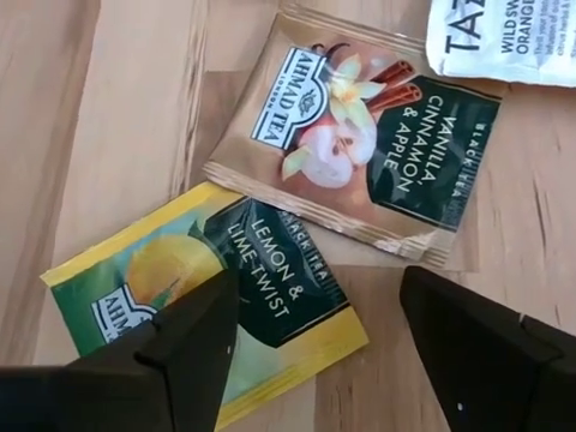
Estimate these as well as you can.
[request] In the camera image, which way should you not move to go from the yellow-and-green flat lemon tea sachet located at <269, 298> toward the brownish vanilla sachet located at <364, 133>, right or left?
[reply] left
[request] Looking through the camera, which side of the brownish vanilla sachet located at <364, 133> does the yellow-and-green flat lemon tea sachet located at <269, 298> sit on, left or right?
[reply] left
